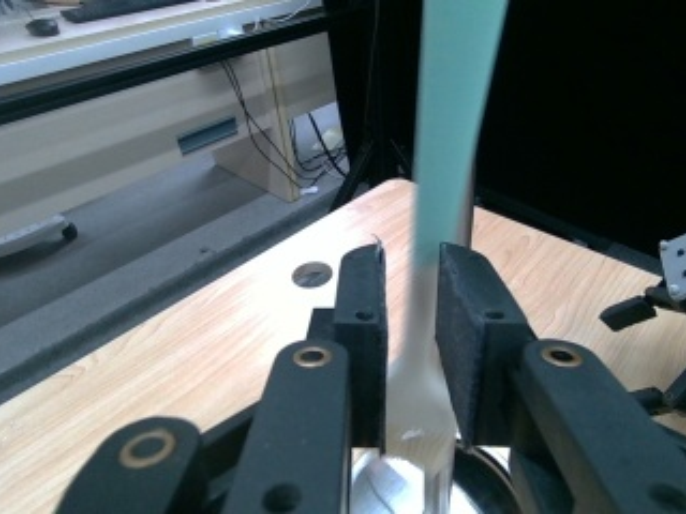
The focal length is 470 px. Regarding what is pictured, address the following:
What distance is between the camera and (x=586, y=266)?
532 millimetres

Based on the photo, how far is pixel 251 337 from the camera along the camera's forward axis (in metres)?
0.497

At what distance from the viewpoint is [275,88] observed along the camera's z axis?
163.0cm

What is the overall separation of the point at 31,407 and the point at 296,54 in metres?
1.461

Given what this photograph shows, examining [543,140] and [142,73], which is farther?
[142,73]

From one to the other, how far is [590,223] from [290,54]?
1148mm

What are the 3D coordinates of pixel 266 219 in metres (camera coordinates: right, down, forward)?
(-0.293, -0.146, 1.825)

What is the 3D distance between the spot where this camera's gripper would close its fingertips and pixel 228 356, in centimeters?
39.9

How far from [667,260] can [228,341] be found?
1.319 feet

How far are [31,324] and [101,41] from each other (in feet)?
2.875

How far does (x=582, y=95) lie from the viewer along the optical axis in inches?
33.26

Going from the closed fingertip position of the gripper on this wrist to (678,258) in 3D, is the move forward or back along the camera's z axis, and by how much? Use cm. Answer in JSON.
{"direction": "forward", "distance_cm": 19.2}

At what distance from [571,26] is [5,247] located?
6.026ft

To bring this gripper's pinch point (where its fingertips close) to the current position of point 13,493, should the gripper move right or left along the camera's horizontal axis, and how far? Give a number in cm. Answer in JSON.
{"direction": "left", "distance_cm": 28.1}

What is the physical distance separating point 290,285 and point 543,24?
695 millimetres

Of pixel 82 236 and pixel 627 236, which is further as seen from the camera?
pixel 82 236

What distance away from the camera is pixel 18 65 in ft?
3.536

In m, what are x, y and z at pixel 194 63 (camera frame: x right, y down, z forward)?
(-0.348, -0.455, 1.102)

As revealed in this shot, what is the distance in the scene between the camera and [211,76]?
1.462 meters

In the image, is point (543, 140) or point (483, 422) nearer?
point (483, 422)

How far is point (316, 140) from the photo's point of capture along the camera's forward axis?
2.067 meters

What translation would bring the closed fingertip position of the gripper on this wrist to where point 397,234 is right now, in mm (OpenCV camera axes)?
(59, -37, 505)

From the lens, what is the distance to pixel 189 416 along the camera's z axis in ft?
1.398

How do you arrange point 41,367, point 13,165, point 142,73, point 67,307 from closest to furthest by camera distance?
1. point 142,73
2. point 13,165
3. point 41,367
4. point 67,307

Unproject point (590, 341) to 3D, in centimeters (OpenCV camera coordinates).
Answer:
(24.4, 8.3, 44.5)

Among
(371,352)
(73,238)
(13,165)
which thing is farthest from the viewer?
(73,238)

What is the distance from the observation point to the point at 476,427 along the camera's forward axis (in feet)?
0.262
